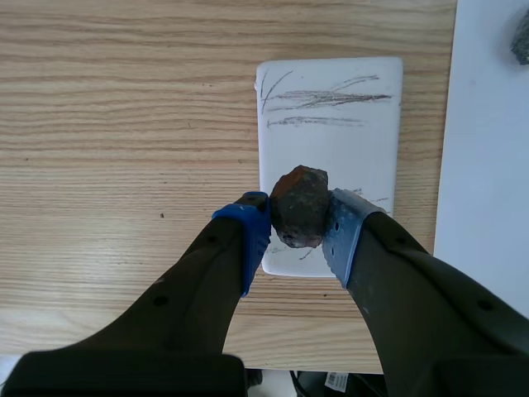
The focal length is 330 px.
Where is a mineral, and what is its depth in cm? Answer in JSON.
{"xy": [299, 206], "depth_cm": 12.5}
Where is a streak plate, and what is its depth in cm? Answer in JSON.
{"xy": [331, 141], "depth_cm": 14.3}
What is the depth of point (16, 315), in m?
0.198
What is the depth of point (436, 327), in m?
0.078
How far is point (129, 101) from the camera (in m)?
0.160
